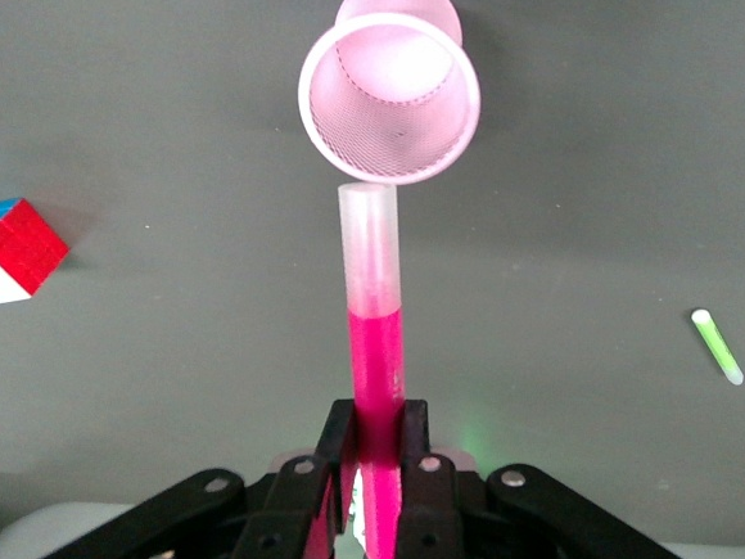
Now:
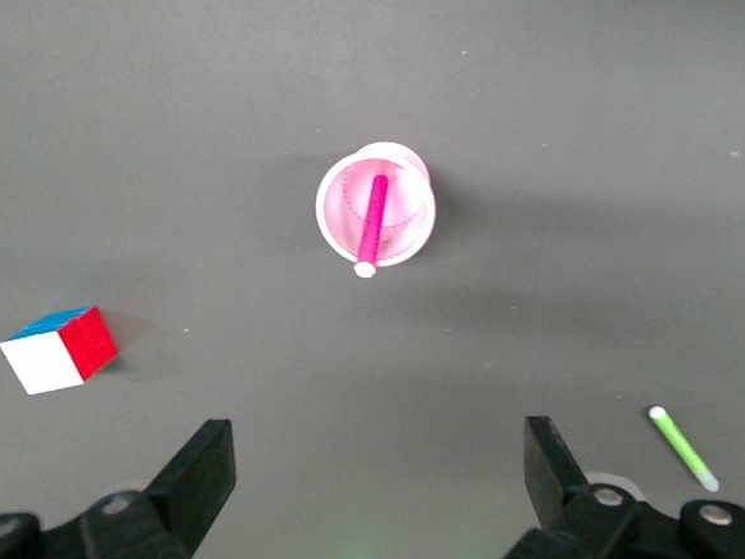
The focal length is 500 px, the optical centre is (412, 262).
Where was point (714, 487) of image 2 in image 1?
[739, 381]
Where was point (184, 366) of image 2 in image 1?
[153, 265]
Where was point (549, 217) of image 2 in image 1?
[623, 92]
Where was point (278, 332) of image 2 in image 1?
[261, 229]
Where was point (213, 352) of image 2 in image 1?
[186, 250]
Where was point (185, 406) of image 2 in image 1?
[164, 304]
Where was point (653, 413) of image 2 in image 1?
[695, 316]
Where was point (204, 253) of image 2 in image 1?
[151, 135]
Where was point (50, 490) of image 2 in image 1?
[38, 375]
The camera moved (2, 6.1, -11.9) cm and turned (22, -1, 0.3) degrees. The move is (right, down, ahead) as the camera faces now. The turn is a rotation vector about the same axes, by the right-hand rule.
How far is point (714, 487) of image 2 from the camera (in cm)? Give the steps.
In image 1: (739, 381)
Lens distortion: small
Without the rotation = (739, 381) rotated by (-22, 1, -0.3) degrees = (818, 618)
Disparity in y = 618 − 487 = 131 px
Pixels from centre = 618 − 262 = 356 px
Depth = (focal length × move down − pixels from centre × move ahead) / disparity = (500 × 6.1 − 356 × (-11.9)) / 131 = (3050 − (-4236.4)) / 131 = 7286.4 / 131 = 55.6 cm
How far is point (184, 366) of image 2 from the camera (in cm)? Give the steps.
In image 1: (153, 265)
Lens distortion: small
Without the rotation = (153, 265) rotated by (-22, 1, -0.3) degrees = (144, 468)
Disparity in y = 468 − 366 = 102 px
Pixels from centre = 468 − 262 = 206 px
Depth = (focal length × move down − pixels from centre × move ahead) / disparity = (500 × 6.1 − 206 × (-11.9)) / 102 = (3050 − (-2451.4)) / 102 = 5501.4 / 102 = 53.9 cm
